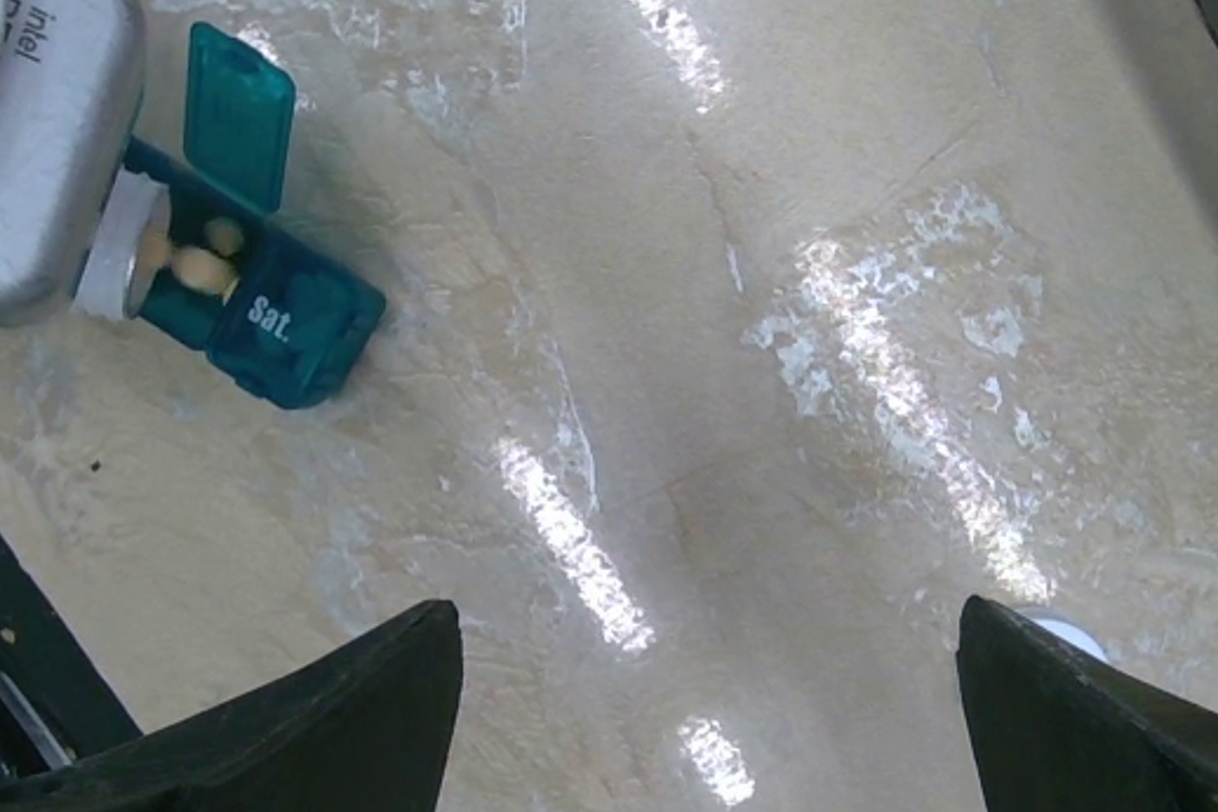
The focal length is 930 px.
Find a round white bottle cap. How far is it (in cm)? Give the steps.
Position in the image: (116, 283)
Opposite edges: (104, 318), (150, 180)
Apparent size = sqrt((150 - 104)**2 + (318 - 180)**2) = 145 px
True size ~ 3.4 cm
Distance = focal length * true size / apparent size = 930 * 3.4 / 145 = 21.8 cm
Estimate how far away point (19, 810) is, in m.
0.07
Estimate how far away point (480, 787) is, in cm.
27.3
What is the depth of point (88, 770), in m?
0.08
